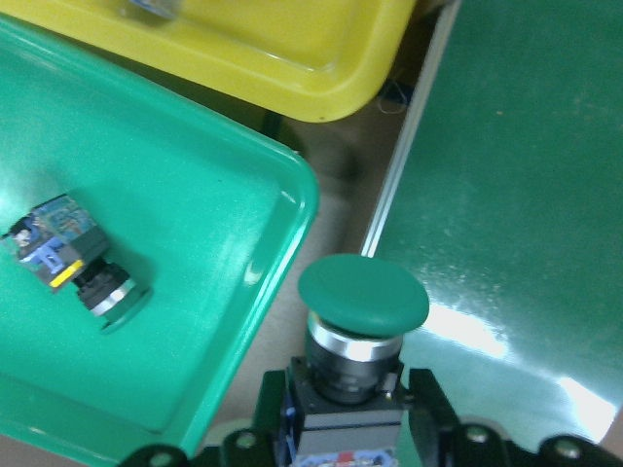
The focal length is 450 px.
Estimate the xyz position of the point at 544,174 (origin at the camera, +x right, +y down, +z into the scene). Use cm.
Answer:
(10.0, -2.6, 19.6)

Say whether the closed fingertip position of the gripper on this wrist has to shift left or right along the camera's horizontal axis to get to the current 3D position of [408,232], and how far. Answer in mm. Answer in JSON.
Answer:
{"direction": "right", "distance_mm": 31}

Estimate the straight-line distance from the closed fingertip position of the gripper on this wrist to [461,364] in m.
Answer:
0.092

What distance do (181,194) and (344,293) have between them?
16.8 centimetres

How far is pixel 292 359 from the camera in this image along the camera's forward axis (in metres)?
0.147

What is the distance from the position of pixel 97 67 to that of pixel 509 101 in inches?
7.56

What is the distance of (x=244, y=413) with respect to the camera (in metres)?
0.325

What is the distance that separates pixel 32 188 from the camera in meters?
0.270

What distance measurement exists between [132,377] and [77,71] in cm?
20.0

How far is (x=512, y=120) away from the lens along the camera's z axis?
0.619ft

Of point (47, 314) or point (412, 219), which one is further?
point (47, 314)

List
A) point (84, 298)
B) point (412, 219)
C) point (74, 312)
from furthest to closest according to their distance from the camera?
point (74, 312) → point (84, 298) → point (412, 219)

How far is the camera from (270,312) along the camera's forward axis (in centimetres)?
29.8

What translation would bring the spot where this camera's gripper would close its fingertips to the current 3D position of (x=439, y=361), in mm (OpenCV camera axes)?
(51, 6, 67)

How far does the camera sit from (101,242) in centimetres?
27.0

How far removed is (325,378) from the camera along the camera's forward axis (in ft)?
0.426

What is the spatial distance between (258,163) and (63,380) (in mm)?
211

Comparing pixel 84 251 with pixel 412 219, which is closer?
pixel 412 219

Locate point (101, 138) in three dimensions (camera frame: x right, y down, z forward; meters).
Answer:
(-0.121, -0.054, 0.259)

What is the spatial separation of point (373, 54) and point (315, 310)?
5.50 inches

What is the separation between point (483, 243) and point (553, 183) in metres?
0.039

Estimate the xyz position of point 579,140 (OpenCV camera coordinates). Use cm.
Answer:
(11.2, -3.9, 19.0)

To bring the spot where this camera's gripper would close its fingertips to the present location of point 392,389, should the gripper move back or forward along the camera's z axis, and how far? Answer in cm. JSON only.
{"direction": "back", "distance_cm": 2.4}

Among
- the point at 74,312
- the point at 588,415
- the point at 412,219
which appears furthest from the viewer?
the point at 74,312

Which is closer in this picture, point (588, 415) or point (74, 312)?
point (588, 415)

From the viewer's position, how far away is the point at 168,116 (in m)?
0.237

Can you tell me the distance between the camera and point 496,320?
8.61 inches
